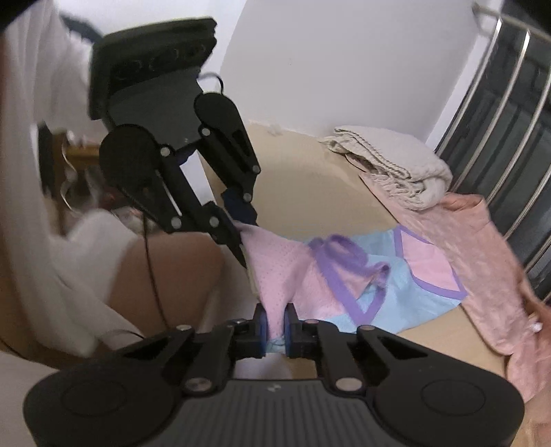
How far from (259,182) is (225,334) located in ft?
1.00

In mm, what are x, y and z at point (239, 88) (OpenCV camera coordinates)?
(-86, -384, 523)

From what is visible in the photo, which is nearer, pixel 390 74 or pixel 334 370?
pixel 334 370

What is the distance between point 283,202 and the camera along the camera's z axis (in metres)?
0.34

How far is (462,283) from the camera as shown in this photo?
36.4cm

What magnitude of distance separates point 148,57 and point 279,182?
0.29 meters

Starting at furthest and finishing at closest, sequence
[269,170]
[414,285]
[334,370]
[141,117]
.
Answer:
1. [269,170]
2. [414,285]
3. [141,117]
4. [334,370]

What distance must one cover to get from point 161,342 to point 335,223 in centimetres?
30.9

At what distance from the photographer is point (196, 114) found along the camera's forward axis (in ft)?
0.58

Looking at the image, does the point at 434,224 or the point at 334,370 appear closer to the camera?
the point at 334,370

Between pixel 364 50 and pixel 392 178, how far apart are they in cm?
39.9

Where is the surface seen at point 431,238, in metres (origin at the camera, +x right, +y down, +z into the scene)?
(0.309, -0.019, 0.441)

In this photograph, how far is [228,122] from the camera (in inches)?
7.78

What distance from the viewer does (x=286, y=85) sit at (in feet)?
1.83

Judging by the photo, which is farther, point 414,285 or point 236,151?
point 414,285

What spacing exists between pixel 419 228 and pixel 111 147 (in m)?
0.51

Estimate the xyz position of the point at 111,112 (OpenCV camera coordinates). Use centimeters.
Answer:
(-10.9, -9.1, 12.7)

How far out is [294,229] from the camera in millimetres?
302

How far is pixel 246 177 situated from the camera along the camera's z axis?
20.0cm

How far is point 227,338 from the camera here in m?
0.08

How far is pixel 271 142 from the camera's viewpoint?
52.2 centimetres

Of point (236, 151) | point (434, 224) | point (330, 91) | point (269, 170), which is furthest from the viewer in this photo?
point (330, 91)

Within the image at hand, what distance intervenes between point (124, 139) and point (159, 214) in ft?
0.19
